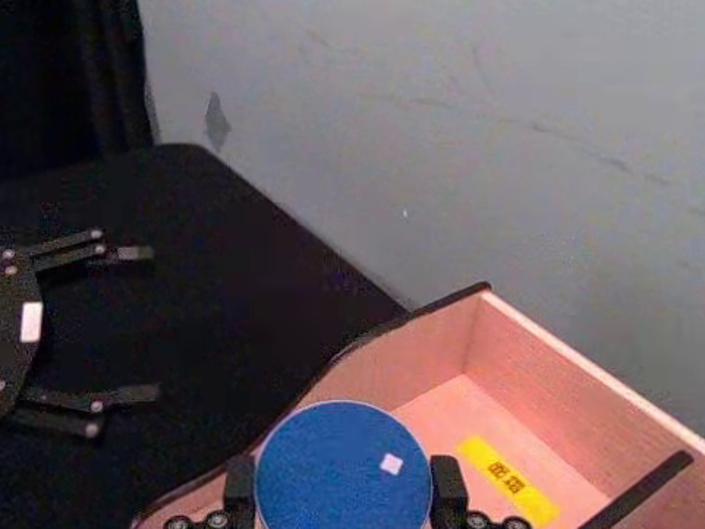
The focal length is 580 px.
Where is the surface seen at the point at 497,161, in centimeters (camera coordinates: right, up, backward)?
(9.0, 6.4, -37.1)

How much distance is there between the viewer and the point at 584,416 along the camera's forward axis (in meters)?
0.25

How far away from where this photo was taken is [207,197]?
637 millimetres

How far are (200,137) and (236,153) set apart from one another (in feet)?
0.33

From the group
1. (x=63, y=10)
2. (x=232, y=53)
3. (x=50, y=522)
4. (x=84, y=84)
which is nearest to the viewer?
(x=50, y=522)

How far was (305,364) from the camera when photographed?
1.414ft

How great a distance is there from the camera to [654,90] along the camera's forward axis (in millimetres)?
281

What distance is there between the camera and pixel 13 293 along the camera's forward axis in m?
0.26

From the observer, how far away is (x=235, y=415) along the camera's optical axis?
0.39 metres

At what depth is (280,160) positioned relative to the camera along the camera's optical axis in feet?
1.97

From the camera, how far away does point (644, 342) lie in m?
0.33

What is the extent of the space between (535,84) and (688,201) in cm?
10.2

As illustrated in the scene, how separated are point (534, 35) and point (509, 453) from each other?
0.718 ft

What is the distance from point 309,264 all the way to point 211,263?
3.61 inches

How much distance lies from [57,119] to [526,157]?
0.69 meters

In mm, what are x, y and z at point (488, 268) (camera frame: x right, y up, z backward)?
(94, -4, -408)

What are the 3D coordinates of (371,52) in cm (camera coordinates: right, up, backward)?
(1.3, 15.5, -43.2)

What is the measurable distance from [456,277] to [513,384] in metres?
0.17

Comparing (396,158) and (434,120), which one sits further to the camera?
(396,158)

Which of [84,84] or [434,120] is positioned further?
[84,84]

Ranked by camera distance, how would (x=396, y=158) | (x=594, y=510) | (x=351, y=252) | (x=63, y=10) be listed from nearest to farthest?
(x=594, y=510)
(x=396, y=158)
(x=351, y=252)
(x=63, y=10)

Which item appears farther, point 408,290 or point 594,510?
point 408,290

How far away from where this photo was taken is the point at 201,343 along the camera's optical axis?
44.3cm
